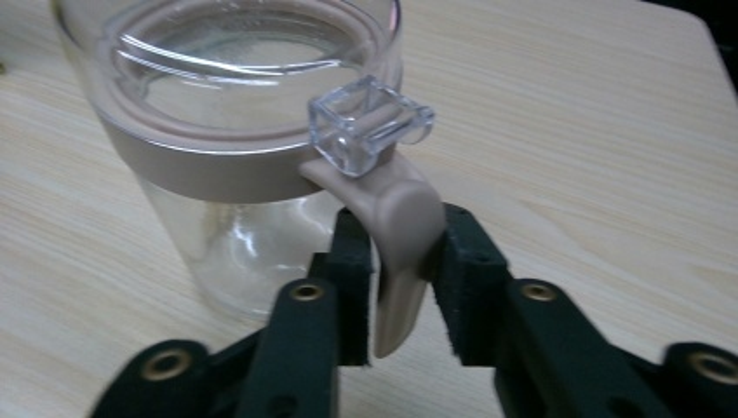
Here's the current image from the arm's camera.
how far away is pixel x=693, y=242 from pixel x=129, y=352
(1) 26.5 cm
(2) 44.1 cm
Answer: 1
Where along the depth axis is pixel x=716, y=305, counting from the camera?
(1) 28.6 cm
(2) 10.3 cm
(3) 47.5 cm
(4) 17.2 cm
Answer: 4
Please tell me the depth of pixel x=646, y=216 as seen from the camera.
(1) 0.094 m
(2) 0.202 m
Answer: 2
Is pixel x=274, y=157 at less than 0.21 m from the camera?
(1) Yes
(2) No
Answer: 1
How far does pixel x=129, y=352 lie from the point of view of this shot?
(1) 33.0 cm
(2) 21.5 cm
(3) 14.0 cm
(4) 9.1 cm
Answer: 3
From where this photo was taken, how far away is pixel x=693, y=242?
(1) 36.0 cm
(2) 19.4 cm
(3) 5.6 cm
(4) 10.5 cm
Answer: 2
